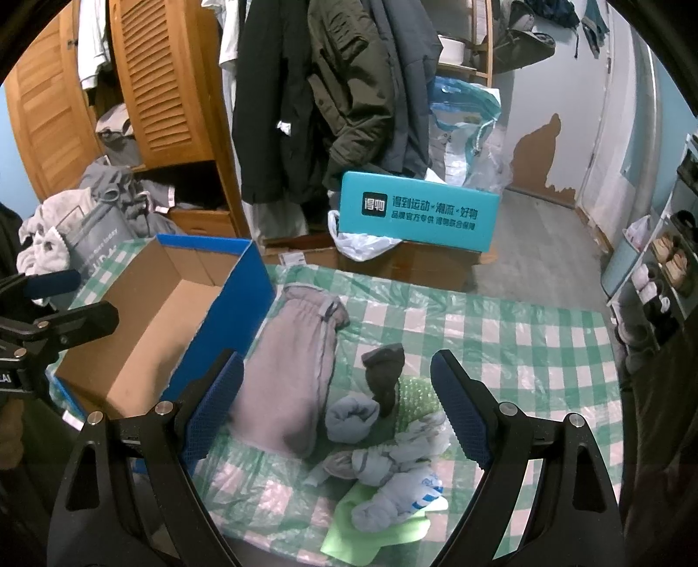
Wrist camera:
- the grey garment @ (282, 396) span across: 9.7 cm.
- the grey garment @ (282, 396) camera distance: 27.4 cm.
